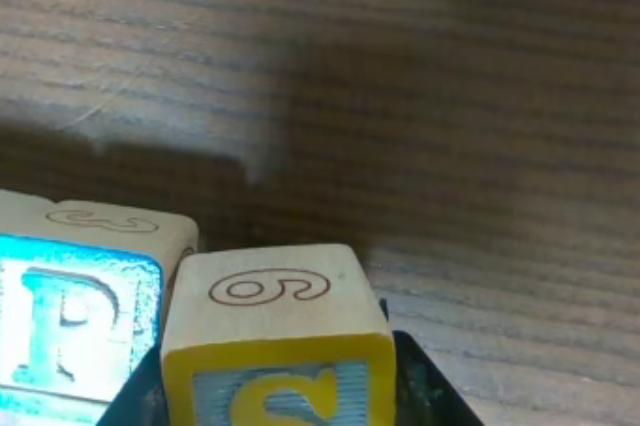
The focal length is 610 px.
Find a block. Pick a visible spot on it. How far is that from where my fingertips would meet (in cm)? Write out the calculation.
Where the fingertips would meet: pixel (265, 399), depth ≈ 9.5 cm
Block: pixel (278, 338), depth ≈ 7.5 cm
Ahead = object depth − fingertip depth = 7.5 − 9.5 = -2.0 cm
Right of the fingertips ≈ 0.2 cm
Down from the fingertips ≈ -1.5 cm
Straight-line distance = √(ahead² + right² + down²) = √((-2.0)² + 0.2² + (-1.5)²) = 2.5 cm
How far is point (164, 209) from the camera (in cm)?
12.3
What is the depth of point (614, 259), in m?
0.118
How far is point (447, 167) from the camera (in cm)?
11.8
